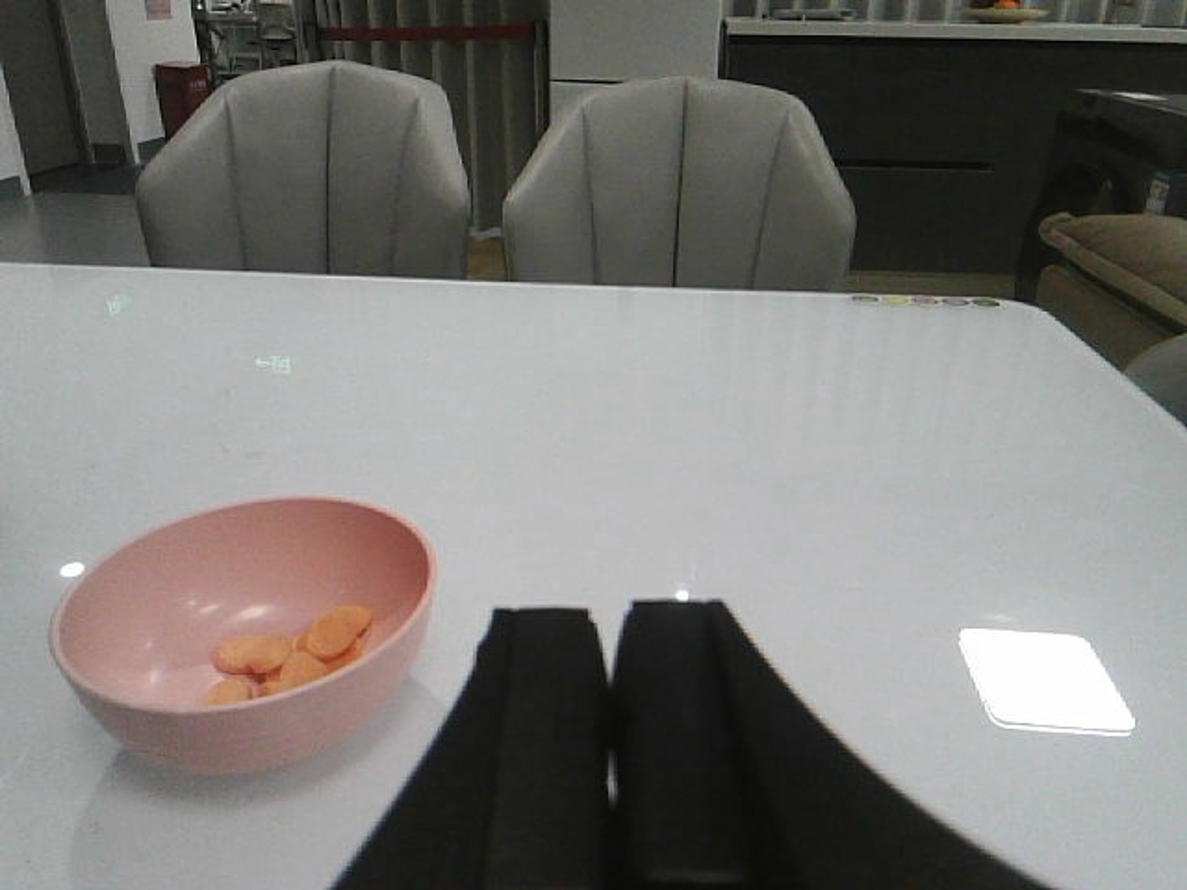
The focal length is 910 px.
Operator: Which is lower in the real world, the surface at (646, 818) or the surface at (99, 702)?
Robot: It's the surface at (99, 702).
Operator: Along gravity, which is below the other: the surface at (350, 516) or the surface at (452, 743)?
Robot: It's the surface at (350, 516).
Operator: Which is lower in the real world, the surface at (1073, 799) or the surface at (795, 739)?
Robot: The surface at (1073, 799) is lower.
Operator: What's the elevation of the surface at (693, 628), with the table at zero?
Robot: Its height is 7.5 inches.
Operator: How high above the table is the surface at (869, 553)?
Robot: Its height is 0.0 inches.
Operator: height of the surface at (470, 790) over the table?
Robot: Its height is 7.8 inches.
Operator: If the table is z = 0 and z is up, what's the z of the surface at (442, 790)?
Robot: Its height is 7.8 inches.
